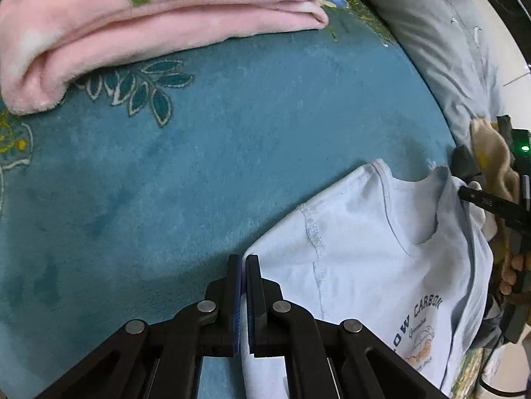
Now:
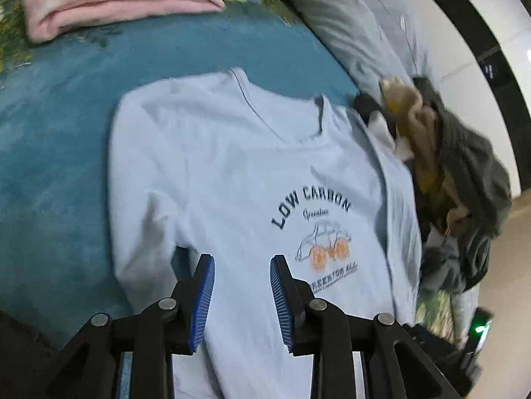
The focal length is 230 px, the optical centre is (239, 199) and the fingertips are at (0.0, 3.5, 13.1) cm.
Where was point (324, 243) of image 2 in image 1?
[416, 353]
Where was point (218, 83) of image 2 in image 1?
[361, 193]
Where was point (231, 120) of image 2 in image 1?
[371, 255]
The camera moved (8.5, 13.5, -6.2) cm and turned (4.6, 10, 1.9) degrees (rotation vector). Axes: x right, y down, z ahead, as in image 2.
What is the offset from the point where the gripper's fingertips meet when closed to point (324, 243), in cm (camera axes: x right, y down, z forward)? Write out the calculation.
In image 1: (416, 353)
Lens distortion: too large to triangulate
Depth by eye ~ 23.8 cm
Right of the camera ~ 9.4 cm
Down from the camera ~ 4.9 cm
From the fingertips = (right, down, depth) - fingertips = (9.4, 4.9, 23.8) - (0.0, 3.5, 13.1) = (9.4, 1.4, 10.7) cm
Between the fingers? no
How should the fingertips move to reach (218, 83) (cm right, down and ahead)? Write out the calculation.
In image 1: (361, 193)
Lens distortion: too large to triangulate
Depth by eye ~ 23.1 cm
Right of the camera ~ -2.3 cm
Down from the camera ~ -12.8 cm
From the fingertips = (right, down, depth) - fingertips = (-2.3, -12.8, 23.1) - (0.0, 3.5, 13.1) = (-2.3, -16.3, 10.0) cm
Between the fingers? no
